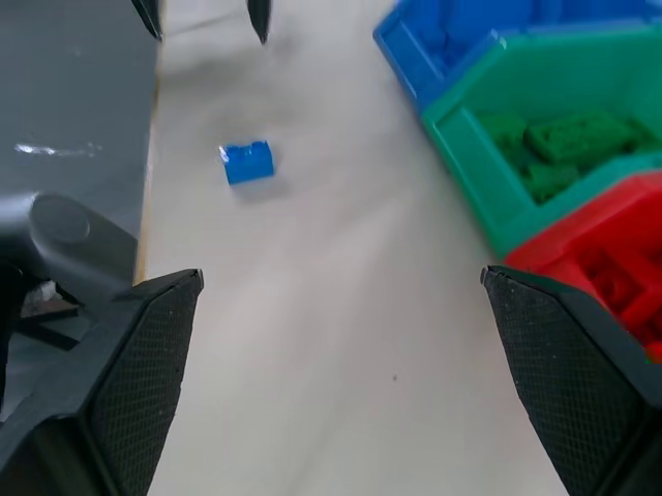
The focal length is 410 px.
Seen from the camera, which is farther off, the spot at (x=415, y=29) or the spot at (x=164, y=183)?
The spot at (x=415, y=29).

For the spot at (x=302, y=220) and the spot at (x=272, y=111), which is farther from the camera?
The spot at (x=272, y=111).

In this image, which is closer: the spot at (x=185, y=256) or the spot at (x=160, y=386)?
The spot at (x=160, y=386).

Estimate how far from the lens the blue block at pixel (x=248, y=163) is.
Approx. 10.4 inches.

Does the gap between the lens and the spot at (x=493, y=180) exceed 21 inches?
No.

In three-dimensional space, how far apart are the blue block at pixel (x=248, y=163) and the spot at (x=493, y=180)?
Approx. 5.9 inches.

